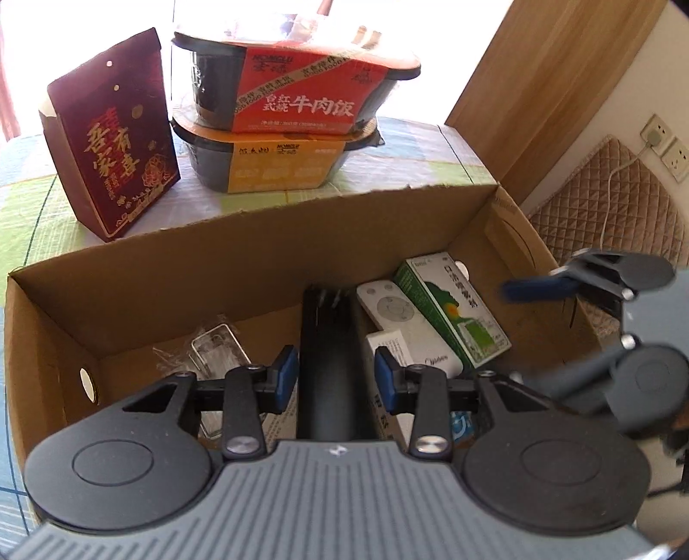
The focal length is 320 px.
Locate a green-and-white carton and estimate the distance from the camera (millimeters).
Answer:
(452, 310), 261 millimeters

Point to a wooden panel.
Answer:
(538, 86)

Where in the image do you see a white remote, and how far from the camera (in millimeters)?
(388, 310), 263 millimeters

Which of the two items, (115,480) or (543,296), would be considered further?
(543,296)

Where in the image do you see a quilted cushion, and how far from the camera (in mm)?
[603,207], 599 mm

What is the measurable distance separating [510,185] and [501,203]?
2.345ft

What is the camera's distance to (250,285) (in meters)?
0.201

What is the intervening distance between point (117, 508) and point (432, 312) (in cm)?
25.9

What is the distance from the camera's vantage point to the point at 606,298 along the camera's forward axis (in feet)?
0.472

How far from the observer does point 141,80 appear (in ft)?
0.581

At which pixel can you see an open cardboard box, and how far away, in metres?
[259, 224], 0.156 metres

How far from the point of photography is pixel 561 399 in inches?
4.25

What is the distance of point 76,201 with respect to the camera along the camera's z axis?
0.208 meters

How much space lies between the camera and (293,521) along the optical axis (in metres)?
0.041

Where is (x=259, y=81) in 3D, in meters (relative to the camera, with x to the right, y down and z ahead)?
(-0.054, -0.134, 0.188)

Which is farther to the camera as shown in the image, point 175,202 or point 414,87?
point 414,87

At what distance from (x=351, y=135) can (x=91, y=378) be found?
0.296m

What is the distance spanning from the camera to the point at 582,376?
0.364ft

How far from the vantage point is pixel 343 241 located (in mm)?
207

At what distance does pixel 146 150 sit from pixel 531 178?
0.968 m

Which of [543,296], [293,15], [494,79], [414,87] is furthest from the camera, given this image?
[414,87]

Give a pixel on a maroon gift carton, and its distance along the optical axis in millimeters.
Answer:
(116, 138), 185 millimeters

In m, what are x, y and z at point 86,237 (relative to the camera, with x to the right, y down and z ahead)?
(-0.245, -0.037, 0.241)
